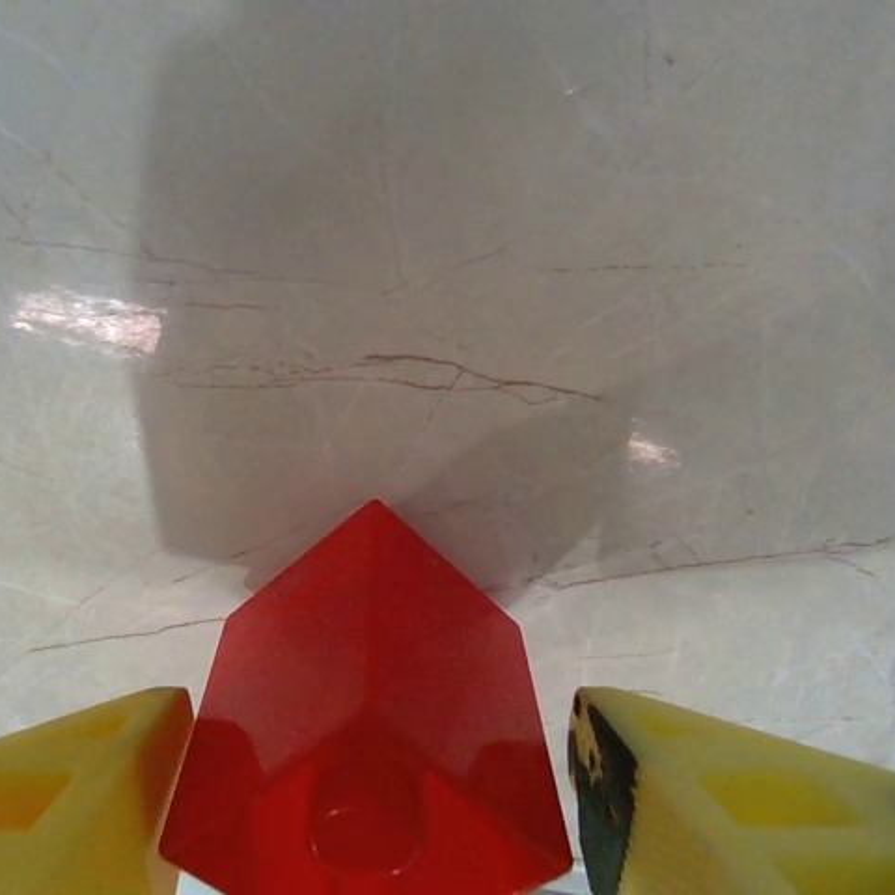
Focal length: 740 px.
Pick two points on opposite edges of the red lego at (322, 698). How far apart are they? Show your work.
Physical size ≈ 4.2 cm
Edge pixels: (204, 698), (534, 698)
Size in the image = 534 − 204 = 330 px
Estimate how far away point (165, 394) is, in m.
0.10
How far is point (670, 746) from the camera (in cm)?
7.2
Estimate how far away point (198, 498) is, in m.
0.11
